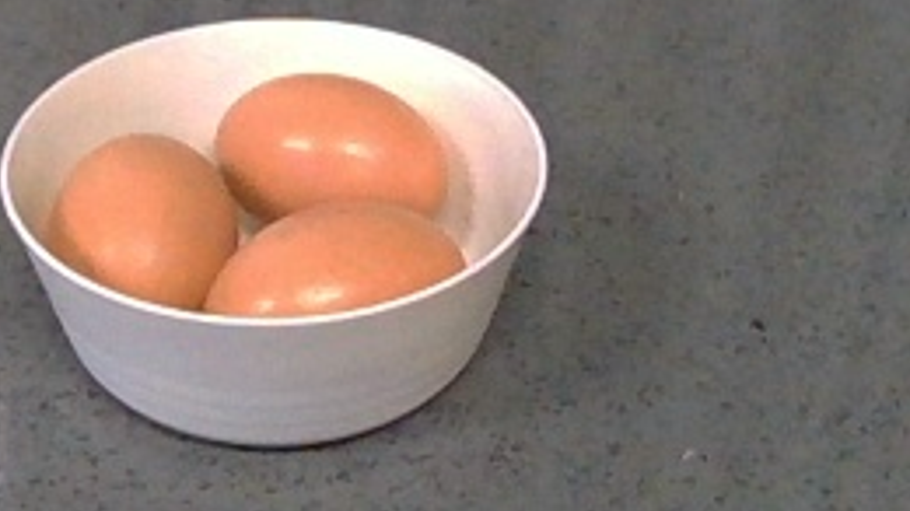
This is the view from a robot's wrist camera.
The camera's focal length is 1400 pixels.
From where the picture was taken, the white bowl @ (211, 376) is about 27 cm away.
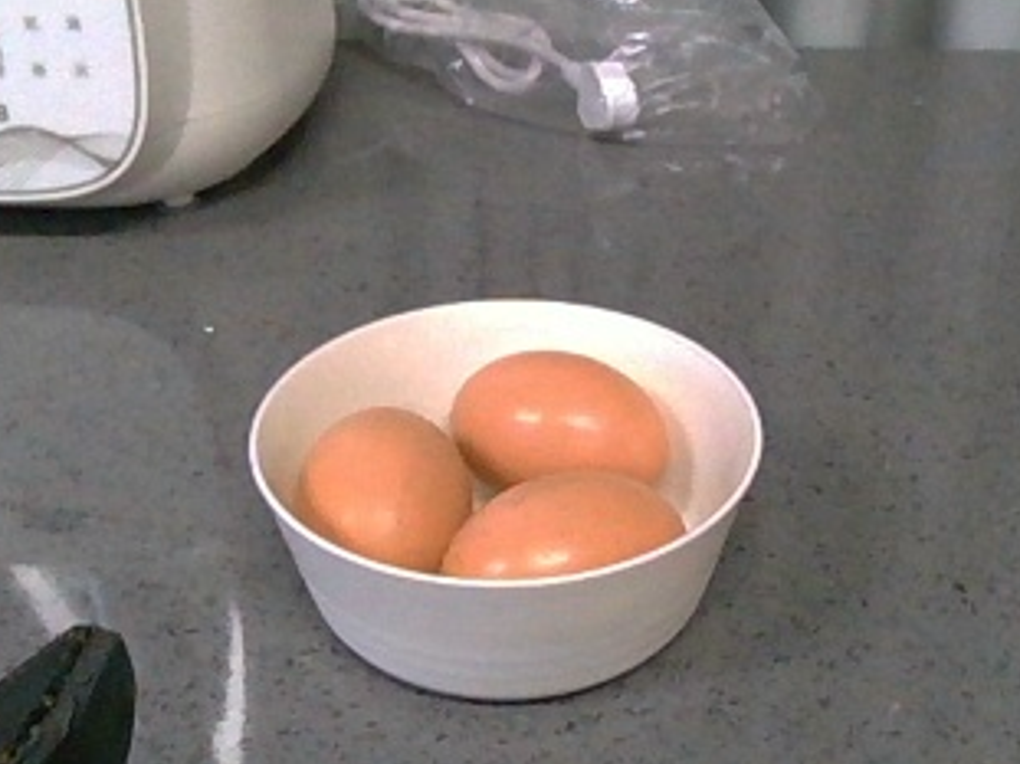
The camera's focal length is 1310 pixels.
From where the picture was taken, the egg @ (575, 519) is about 28 cm away.
